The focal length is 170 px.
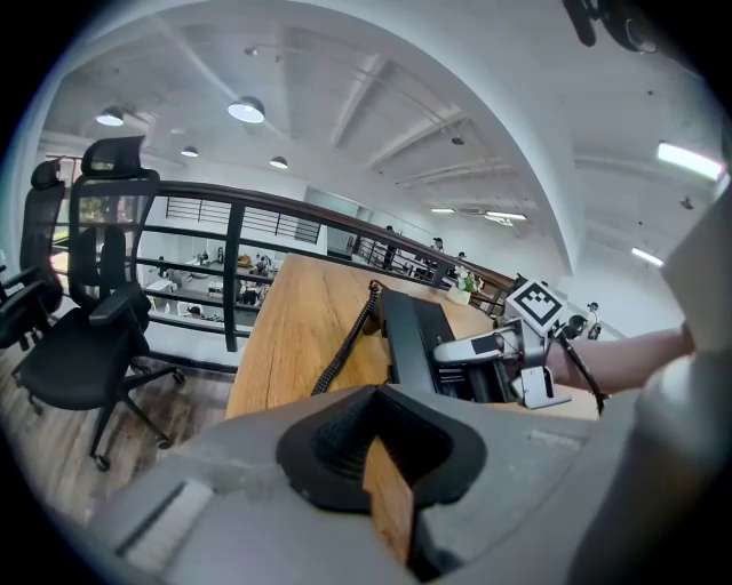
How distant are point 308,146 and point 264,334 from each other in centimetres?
662.7

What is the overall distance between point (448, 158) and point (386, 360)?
202.85 inches

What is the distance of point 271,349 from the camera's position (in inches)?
8.26

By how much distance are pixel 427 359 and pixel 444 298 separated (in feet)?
2.579

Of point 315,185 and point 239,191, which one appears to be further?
point 315,185

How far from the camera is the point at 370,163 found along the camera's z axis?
5038 millimetres

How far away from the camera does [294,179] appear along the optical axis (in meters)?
4.934

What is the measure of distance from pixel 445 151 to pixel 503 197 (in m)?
2.002

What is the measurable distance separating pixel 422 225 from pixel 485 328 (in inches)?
262.39

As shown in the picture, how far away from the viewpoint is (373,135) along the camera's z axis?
12.101 feet

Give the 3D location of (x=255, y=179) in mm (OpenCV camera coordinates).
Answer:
(-3682, -3807, 4412)

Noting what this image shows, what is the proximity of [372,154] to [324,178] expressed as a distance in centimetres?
180.9

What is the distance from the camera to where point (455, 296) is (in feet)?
2.945

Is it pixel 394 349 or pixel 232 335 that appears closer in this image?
pixel 394 349

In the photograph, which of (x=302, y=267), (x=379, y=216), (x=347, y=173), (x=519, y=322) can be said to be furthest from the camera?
(x=379, y=216)

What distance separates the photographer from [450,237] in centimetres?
587.3

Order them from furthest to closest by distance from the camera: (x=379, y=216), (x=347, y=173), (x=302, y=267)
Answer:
(x=379, y=216), (x=347, y=173), (x=302, y=267)

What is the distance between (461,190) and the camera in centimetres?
444.1

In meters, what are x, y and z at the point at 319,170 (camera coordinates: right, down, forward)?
(-1.656, -4.261, 4.981)

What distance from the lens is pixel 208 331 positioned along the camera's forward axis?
806 millimetres

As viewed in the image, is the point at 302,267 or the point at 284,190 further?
the point at 284,190

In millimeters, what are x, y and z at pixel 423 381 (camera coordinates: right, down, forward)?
(63, 97, 182)

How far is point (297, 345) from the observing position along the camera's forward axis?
0.774ft
